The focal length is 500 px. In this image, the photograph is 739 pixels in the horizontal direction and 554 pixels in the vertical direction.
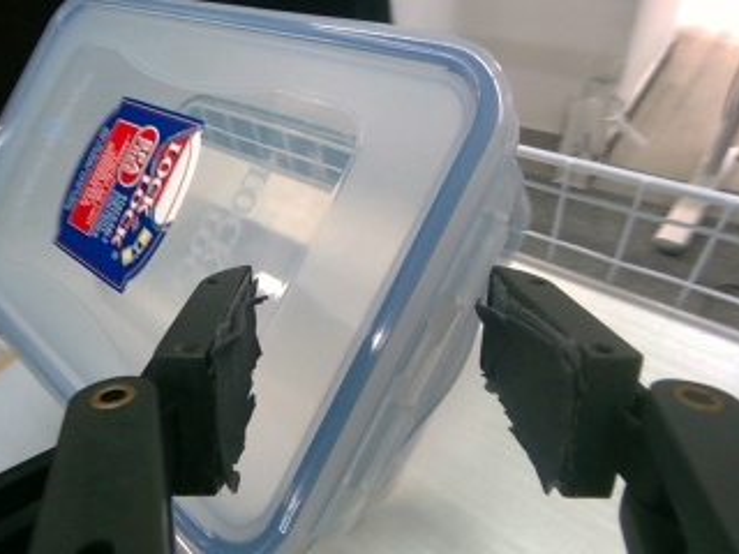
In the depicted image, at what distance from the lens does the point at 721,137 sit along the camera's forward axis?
131.8 cm

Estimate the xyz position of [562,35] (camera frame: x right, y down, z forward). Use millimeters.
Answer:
(544, -687, 1471)

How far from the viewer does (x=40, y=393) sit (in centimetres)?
44.7

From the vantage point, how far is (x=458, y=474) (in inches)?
13.65

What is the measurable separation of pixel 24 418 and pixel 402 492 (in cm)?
34.8

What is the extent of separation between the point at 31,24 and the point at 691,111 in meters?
1.817

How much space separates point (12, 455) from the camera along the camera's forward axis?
0.403 m

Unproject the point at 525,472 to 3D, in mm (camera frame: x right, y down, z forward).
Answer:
(104, 131, 345)

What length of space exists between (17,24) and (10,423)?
0.928 meters

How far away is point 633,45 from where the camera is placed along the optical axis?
1415mm

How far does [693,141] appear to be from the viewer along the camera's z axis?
153.0cm

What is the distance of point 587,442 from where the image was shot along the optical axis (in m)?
0.073

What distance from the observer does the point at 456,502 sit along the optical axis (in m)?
0.334

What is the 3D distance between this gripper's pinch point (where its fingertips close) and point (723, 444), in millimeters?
68

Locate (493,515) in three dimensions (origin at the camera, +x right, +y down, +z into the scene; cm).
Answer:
(7.8, 15.3, 32.6)

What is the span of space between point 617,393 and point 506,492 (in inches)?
11.71

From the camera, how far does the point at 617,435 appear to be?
7.2cm

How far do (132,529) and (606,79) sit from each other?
1.691 meters

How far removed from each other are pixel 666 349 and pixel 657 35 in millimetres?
1579
